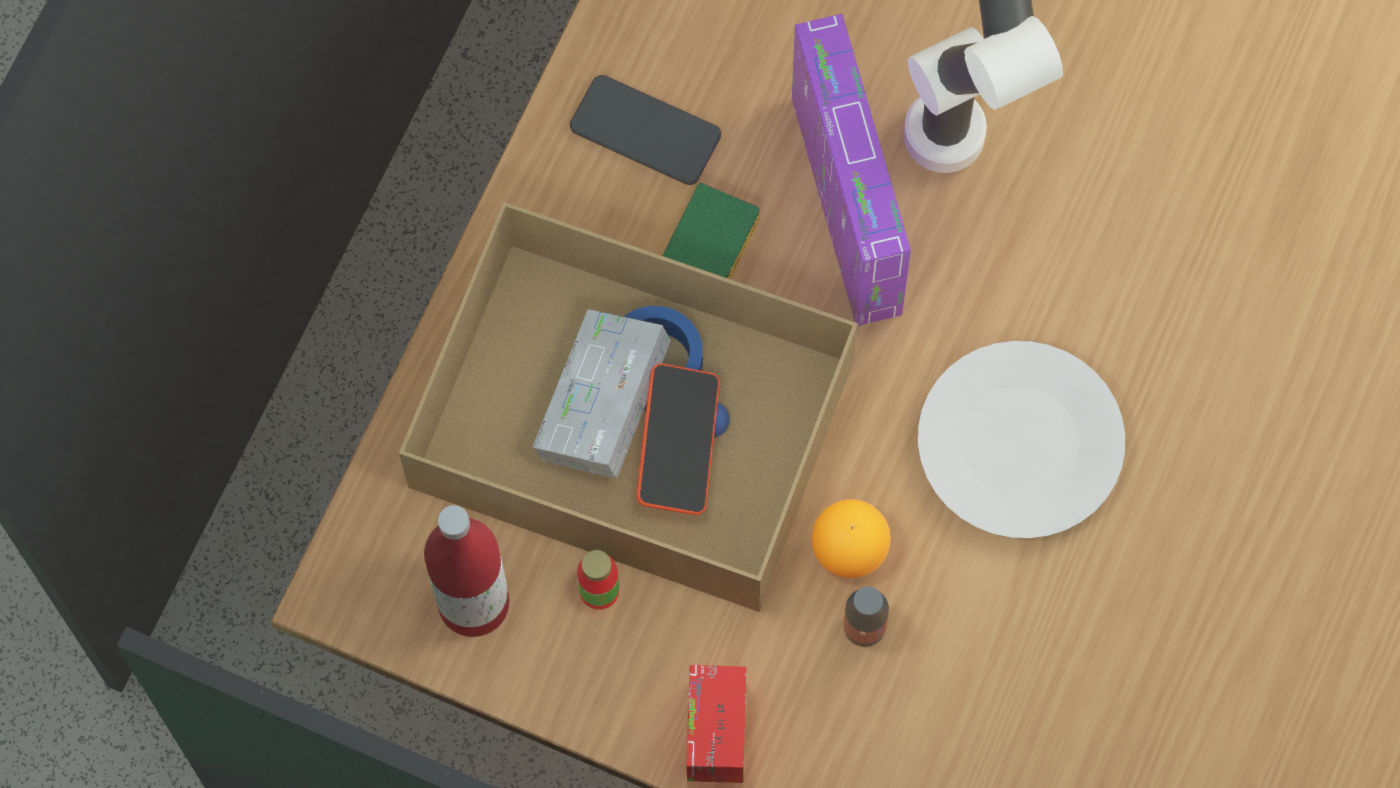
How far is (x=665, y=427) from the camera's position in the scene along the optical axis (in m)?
3.797

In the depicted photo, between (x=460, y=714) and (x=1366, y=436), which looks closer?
(x=1366, y=436)

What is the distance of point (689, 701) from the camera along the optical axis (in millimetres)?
3720

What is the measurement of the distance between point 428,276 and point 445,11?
352 millimetres

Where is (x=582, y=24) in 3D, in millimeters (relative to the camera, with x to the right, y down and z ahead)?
(-132, -414, 4045)

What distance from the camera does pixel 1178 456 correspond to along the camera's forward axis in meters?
3.877

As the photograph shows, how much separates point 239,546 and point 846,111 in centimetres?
123.6

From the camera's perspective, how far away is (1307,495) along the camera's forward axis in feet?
12.670

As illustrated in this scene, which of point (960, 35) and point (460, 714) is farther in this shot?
point (460, 714)

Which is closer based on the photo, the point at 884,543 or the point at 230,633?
the point at 884,543

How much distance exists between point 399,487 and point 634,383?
0.287 metres

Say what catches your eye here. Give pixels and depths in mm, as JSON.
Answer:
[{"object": "sponge", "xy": [713, 231], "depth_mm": 3931}]

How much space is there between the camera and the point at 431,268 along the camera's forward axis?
477.0cm

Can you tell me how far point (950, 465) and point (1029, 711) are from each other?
0.914ft

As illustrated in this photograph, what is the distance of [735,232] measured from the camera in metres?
3.930

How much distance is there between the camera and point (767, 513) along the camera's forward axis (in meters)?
3.856

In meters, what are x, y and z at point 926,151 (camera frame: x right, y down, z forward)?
(0.248, -0.265, 3.955)

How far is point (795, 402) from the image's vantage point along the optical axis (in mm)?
3896
